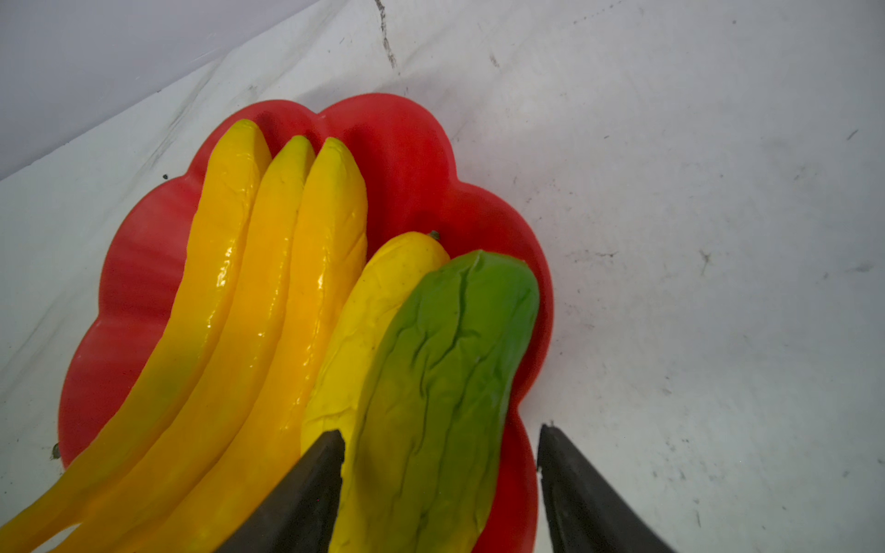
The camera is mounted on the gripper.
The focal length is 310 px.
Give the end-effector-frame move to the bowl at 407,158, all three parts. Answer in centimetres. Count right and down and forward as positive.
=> (-1, -6, 10)
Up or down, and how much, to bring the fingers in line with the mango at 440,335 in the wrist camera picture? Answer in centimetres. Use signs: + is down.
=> -3
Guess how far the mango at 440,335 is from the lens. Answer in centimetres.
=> 9
